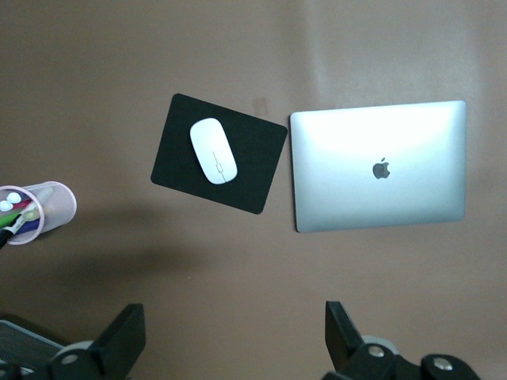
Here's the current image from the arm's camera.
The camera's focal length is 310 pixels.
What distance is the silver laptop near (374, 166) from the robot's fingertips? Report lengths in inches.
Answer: 17.4 in from the fingertips.
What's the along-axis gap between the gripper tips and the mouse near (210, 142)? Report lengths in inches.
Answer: About 14.1 in, forward only.
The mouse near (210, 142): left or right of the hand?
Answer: Hmm, left.
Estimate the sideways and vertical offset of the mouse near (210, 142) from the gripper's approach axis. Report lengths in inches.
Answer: The sideways and vertical offset from the gripper's axis to the mouse near (210, 142) is 2.6 in to the left and 4.5 in up.
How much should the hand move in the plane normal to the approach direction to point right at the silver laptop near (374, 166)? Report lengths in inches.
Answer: Move the gripper 8.5 in to the right and 3.0 in up.
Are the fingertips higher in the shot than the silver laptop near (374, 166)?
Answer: No.
